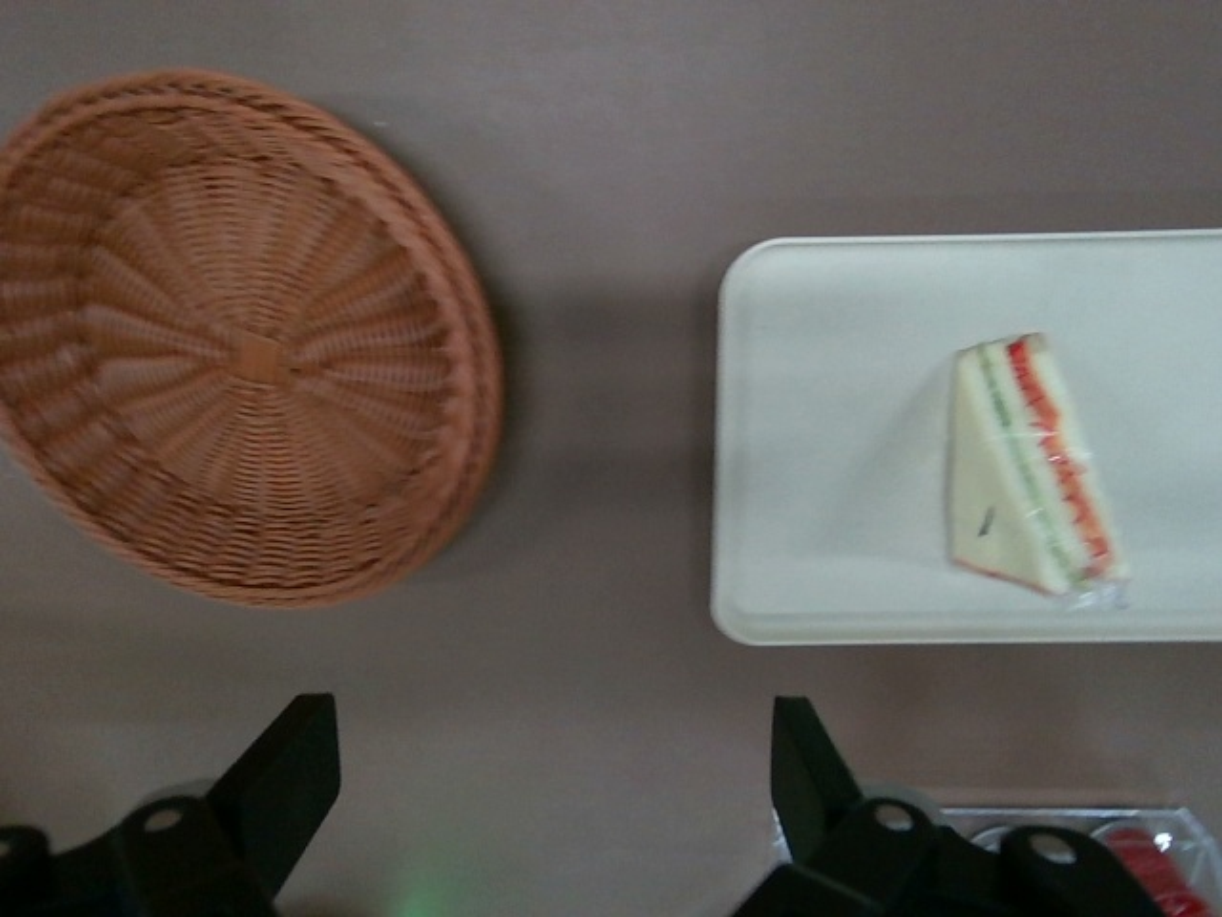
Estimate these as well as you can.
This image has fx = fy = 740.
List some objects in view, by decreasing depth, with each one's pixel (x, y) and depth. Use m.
- clear plastic container: [1177, 831], 0.558 m
- white tray: [833, 388], 0.445 m
- brown wicker basket: [243, 350], 0.437 m

